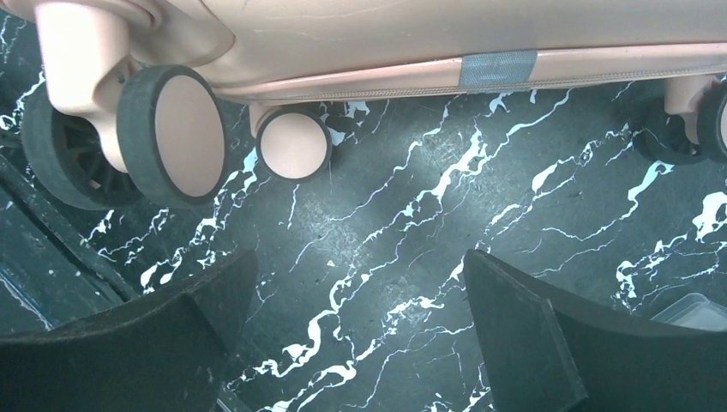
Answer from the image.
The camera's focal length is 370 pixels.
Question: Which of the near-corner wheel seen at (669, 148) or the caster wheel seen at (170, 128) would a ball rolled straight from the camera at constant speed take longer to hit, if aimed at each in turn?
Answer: the near-corner wheel

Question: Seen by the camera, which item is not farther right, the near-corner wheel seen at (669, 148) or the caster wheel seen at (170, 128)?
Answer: the caster wheel

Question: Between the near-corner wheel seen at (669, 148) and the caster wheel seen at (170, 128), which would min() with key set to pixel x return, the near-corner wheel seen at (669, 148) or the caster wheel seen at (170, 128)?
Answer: the caster wheel

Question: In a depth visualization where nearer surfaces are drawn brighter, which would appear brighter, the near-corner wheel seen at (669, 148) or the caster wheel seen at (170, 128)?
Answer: the caster wheel

